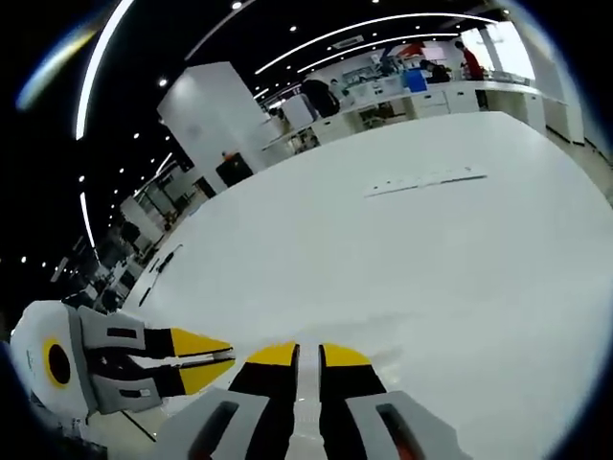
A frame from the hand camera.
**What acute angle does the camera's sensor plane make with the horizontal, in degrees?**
59

